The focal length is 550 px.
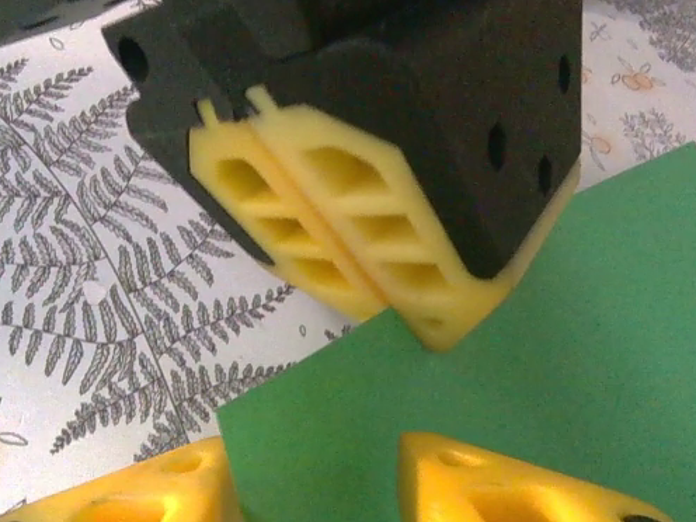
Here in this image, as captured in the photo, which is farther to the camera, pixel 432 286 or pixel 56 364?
pixel 56 364

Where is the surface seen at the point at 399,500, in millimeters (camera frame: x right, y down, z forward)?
(9, 41, 95)

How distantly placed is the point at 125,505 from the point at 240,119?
52 mm

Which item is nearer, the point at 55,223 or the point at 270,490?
the point at 270,490

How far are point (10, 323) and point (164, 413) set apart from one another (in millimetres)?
46

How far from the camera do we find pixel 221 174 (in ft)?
0.269

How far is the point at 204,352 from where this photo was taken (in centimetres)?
14.3

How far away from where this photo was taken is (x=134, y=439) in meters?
0.128

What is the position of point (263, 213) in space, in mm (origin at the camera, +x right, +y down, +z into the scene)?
(-13, -7, 85)

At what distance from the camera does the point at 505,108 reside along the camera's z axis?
0.068 m

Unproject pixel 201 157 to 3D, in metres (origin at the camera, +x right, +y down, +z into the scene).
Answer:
(-0.022, -0.015, 0.080)

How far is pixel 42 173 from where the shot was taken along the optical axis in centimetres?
15.7

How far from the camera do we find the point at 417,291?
87 millimetres

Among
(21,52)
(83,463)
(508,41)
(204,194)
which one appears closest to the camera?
(508,41)

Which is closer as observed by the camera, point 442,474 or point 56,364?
point 442,474

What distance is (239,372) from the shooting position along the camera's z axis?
14.3cm

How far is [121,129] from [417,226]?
0.443 feet

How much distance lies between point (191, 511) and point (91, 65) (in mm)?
167

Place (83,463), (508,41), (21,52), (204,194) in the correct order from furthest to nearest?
(21,52) → (83,463) → (204,194) → (508,41)

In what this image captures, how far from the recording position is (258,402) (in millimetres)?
82

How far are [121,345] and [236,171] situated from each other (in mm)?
77

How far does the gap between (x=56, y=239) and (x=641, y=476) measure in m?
0.167

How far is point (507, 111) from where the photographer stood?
0.068 m
